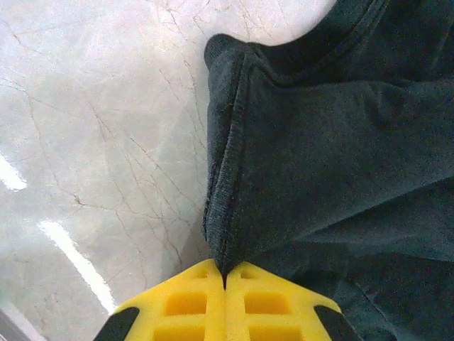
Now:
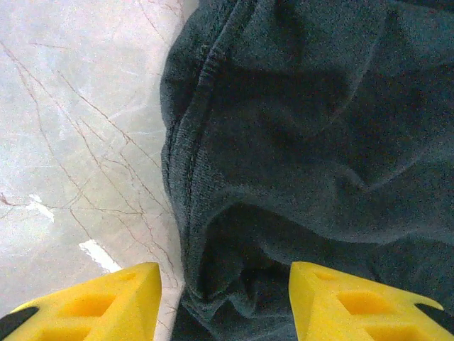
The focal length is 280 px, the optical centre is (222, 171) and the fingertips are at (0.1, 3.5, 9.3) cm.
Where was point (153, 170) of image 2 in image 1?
[172, 188]
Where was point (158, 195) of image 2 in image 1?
[174, 206]
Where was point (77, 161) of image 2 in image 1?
[124, 179]
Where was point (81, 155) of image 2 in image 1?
[127, 175]
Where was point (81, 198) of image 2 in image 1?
[123, 204]
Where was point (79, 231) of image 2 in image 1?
[120, 227]
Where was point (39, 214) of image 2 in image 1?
[97, 212]
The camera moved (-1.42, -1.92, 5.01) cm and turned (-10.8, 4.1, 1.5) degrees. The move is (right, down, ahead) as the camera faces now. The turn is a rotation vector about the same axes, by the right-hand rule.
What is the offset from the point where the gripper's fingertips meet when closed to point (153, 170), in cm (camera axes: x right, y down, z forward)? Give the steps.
Same point in image 1: (172, 188)
Lens distortion: small
Without the rotation = (172, 188) rotated by (10.8, -4.1, -1.5) degrees = (150, 136)
Parallax in y = 136 - 170 = -34 px
Pixels from centre = 136 - 171 = -35 px
Depth = (focal length * move down - pixels from centre * move ahead) / parallax = (280 * (-1.92) - (-35) * 5.01) / (-34) = (-537.6 - (-175.35)) / (-34) = -362.25 / (-34) = 10.7 cm
Right of the camera = (x - centre x) * depth / focal length = (153 - 222) * 10.7 / 280 = -2.6 cm
Down from the camera = (y - centre y) * depth / focal length = (170 - 171) * 10.7 / 280 = 0.0 cm
Offset = (right, down, depth) - fingertips = (-2.6, 0.0, 10.7) - (0.1, 3.5, 9.3) = (-2.7, -3.5, 1.4) cm
Between the fingers? no
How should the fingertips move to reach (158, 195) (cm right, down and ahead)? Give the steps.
Same point in image 1: (174, 206)
Lens distortion: small
Without the rotation = (174, 206) rotated by (10.8, -4.1, -1.5) degrees = (154, 155)
Parallax in y = 155 - 195 = -40 px
Pixels from centre = 155 - 171 = -16 px
Depth = (focal length * move down - pixels from centre * move ahead) / parallax = (280 * (-1.92) - (-16) * 5.01) / (-40) = (-537.6 - (-80.16)) / (-40) = -457.44 / (-40) = 11.4 cm
Right of the camera = (x - centre x) * depth / focal length = (158 - 222) * 11.4 / 280 = -2.6 cm
Down from the camera = (y - centre y) * depth / focal length = (195 - 171) * 11.4 / 280 = 1.0 cm
Offset = (right, down, depth) - fingertips = (-2.6, 1.0, 11.4) - (0.1, 3.5, 9.3) = (-2.7, -2.5, 2.1) cm
Between the fingers? no
